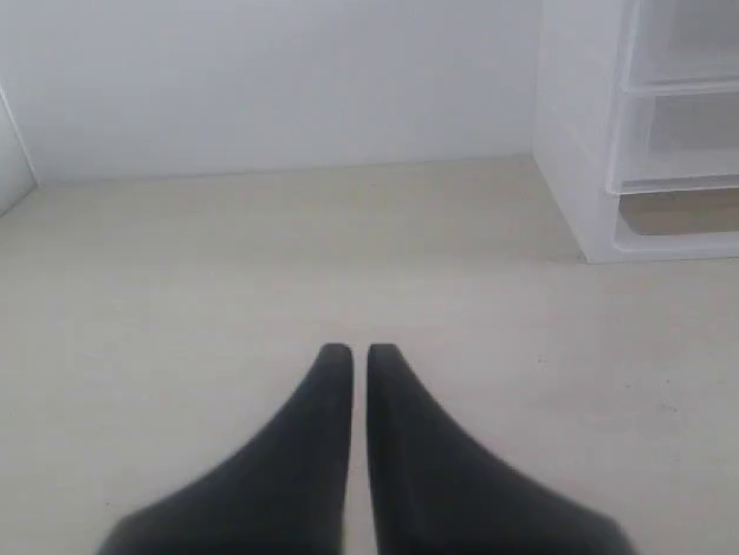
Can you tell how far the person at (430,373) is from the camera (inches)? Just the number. Person not visible.
